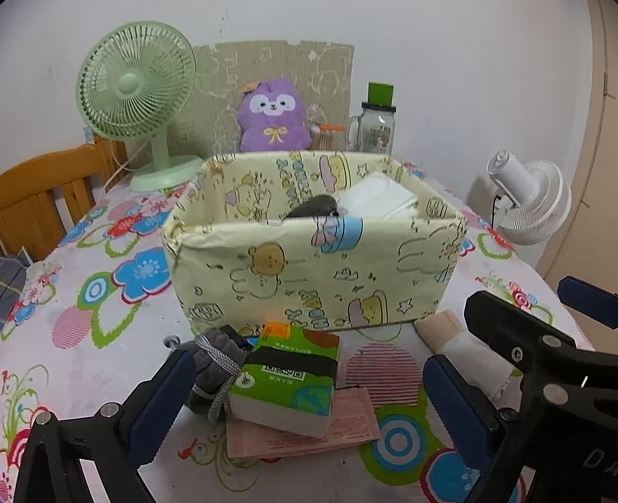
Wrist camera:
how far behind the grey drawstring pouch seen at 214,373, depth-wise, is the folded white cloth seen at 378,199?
0.09 metres
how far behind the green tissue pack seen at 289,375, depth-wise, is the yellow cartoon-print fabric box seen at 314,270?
0.03 metres
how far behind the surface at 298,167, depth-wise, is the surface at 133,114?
0.06 metres
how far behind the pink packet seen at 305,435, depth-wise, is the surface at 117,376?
0.04 metres
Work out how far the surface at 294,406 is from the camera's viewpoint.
0.12 metres
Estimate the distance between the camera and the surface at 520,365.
0.06 metres
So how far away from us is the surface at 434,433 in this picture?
0.13 metres
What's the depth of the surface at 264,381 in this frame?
0.13 metres
